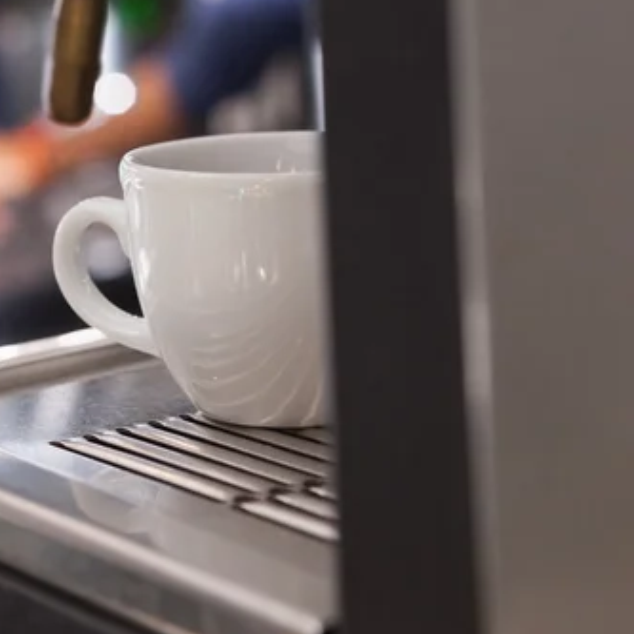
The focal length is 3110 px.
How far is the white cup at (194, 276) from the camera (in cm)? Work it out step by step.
Edges: (224, 134), (224, 422)
Physical size ≈ 5.1 cm
Size in pixels = 422 - 134 = 288 px
Depth = focal length · physical size / size in pixels = 3110 · 5.1 / 288 = 55.1 cm
